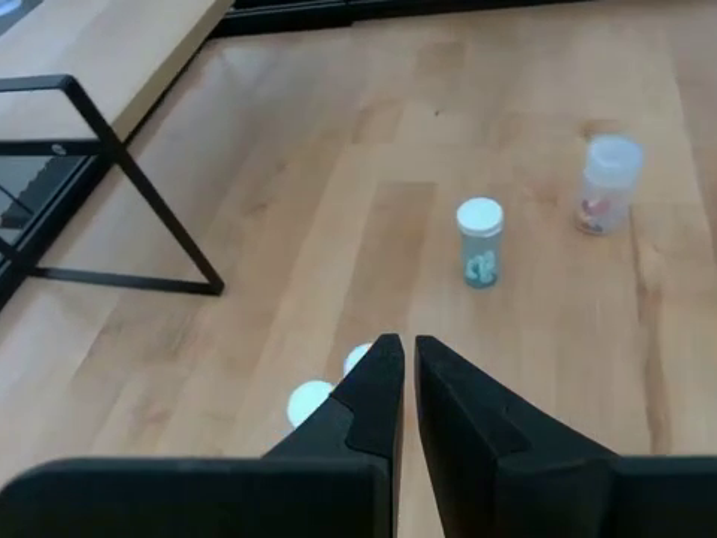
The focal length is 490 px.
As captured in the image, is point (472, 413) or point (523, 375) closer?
point (472, 413)

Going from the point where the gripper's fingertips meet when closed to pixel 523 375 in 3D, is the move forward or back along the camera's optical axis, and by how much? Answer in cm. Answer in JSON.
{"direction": "forward", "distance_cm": 17.2}

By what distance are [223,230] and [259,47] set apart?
1.025 feet

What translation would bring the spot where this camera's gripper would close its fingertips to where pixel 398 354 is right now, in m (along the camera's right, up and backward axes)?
(-0.003, 0.004, 0.019)

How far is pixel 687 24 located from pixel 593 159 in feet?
0.925

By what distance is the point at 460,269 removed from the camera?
336 millimetres

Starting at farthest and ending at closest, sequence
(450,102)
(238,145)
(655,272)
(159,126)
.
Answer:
(159,126), (238,145), (450,102), (655,272)

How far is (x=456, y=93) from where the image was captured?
0.462 m

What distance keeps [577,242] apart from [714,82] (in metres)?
0.210

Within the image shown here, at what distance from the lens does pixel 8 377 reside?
36.2 centimetres

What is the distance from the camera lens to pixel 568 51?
1.530 feet

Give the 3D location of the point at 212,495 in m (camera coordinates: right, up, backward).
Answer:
(-0.011, -0.017, -0.035)

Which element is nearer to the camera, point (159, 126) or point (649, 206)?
point (649, 206)

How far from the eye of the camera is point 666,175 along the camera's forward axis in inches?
13.74

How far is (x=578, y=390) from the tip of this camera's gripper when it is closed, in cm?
20.1

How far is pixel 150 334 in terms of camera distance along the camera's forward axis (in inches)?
14.13

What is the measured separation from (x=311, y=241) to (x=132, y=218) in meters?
0.188

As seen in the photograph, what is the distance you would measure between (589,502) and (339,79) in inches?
20.98

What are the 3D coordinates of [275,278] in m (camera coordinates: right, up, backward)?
(-0.063, -0.008, -0.367)

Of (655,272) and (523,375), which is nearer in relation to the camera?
(523,375)

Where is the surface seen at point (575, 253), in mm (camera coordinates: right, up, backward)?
(147, 10, -325)

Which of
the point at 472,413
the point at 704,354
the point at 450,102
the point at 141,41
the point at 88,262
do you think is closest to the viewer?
the point at 472,413

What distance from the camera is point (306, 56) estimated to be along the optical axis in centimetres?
56.8

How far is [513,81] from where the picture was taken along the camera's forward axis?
455 mm

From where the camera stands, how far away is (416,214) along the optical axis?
1.238 feet

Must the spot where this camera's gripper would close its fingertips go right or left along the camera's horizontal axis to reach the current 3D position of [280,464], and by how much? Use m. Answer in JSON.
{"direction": "left", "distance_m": 0.016}

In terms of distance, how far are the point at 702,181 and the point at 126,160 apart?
381 millimetres
